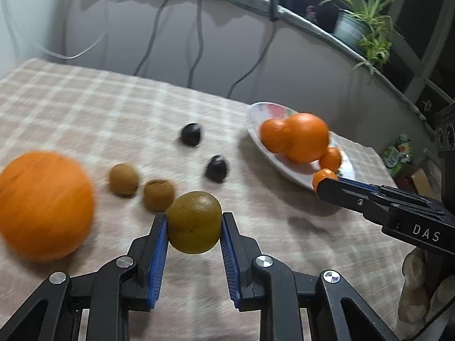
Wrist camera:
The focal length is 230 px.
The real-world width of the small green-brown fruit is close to 3 centimeters.
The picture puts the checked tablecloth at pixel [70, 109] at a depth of 23 centimeters.
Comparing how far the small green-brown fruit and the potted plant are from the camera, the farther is the potted plant.
